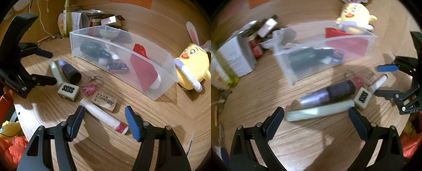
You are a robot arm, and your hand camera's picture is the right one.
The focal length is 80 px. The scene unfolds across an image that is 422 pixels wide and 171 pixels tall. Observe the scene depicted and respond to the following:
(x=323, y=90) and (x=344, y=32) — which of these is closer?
(x=323, y=90)

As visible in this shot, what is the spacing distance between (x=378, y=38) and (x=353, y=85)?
1.254ft

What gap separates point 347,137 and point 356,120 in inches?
1.57

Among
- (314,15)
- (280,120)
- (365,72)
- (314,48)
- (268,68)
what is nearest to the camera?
(280,120)

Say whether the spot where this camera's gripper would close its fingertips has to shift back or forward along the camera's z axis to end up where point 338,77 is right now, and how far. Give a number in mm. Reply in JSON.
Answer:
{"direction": "forward", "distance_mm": 34}

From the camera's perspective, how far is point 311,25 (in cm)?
21.0

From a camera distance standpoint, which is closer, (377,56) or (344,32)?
(344,32)

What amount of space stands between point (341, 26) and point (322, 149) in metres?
0.385

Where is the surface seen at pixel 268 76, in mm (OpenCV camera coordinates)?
(-121, -21, 178)

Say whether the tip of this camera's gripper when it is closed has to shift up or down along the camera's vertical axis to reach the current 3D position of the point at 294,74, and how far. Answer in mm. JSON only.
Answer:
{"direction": "up", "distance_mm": 54}

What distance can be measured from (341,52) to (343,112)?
118 millimetres

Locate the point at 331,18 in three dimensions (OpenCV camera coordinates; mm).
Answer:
(79, -350, 316)

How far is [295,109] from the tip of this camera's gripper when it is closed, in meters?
0.036

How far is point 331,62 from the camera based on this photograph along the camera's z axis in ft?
0.550

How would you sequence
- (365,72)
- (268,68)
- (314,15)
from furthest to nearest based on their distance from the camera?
(314,15)
(268,68)
(365,72)

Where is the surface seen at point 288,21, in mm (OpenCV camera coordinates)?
(-121, -276, 255)

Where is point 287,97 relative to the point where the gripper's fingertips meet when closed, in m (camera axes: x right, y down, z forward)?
(-0.054, -0.011, 0.013)

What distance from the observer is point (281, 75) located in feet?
0.579

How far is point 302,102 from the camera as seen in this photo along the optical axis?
121 mm

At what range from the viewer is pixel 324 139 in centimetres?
10.0

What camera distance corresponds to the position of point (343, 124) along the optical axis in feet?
0.364

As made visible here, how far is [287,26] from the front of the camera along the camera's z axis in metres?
0.272

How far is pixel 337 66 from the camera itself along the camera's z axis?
0.183m

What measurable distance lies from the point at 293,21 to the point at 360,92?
0.371 meters

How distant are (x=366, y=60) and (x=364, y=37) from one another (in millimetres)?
81

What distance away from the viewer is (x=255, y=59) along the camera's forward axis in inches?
9.02
